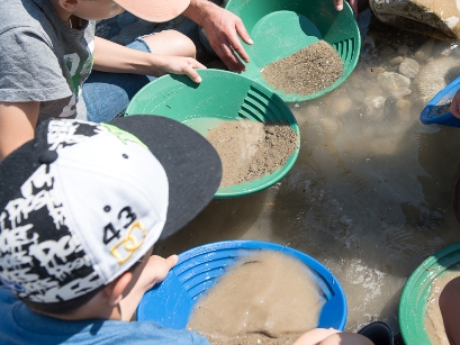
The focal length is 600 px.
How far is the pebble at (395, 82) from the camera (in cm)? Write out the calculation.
Edges: (376, 78), (410, 85)
Real size ≈ 15.8 cm
Size in pixels = sqrt((410 - 376)^2 + (85 - 78)^2) = 35 px
Distance = focal length * real size / size in pixels = 600 * 15.8 / 35 = 270.9 cm
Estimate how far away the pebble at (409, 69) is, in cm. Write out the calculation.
Edges: (400, 63), (418, 72)
Real size ≈ 9.5 cm
Size in pixels = sqrt((418 - 400)^2 + (72 - 63)^2) = 20 px
Distance = focal length * real size / size in pixels = 600 * 9.5 / 20 = 285.0 cm
